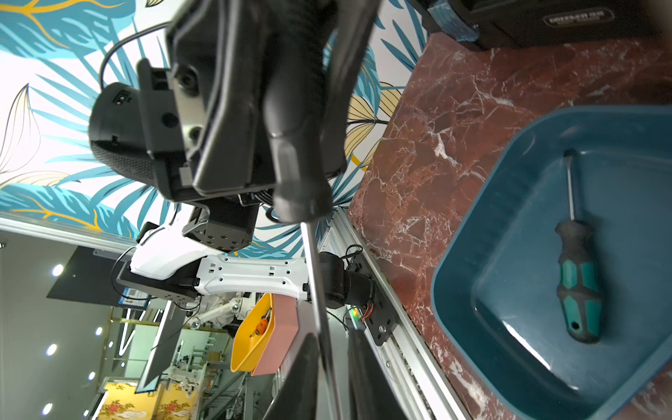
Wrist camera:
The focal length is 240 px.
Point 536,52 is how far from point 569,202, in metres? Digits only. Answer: 0.214
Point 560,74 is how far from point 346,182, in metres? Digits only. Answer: 0.513
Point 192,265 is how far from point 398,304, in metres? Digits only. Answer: 0.369
